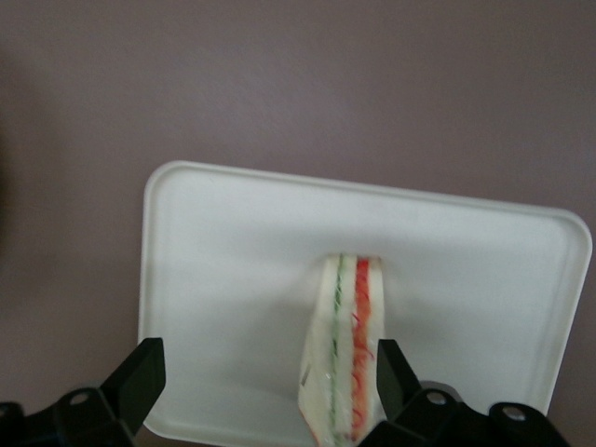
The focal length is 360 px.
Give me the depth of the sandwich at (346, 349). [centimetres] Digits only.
26.9
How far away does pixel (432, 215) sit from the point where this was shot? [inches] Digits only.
12.2
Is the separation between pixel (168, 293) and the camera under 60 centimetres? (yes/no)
yes
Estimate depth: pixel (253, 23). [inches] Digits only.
11.5
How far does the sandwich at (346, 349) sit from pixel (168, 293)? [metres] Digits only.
0.172
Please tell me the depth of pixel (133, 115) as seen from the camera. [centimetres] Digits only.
31.0
